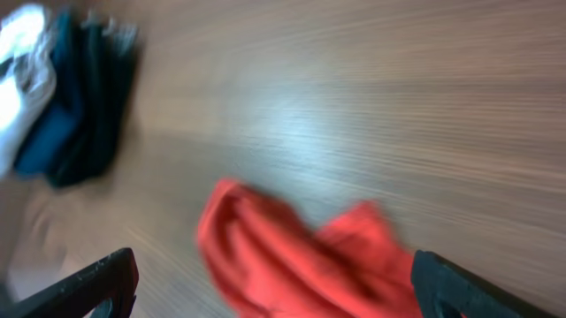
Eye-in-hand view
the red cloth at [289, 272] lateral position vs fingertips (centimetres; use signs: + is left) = -0.6
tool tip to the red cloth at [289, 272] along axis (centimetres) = 8.0
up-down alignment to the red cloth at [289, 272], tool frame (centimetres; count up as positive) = -8.7
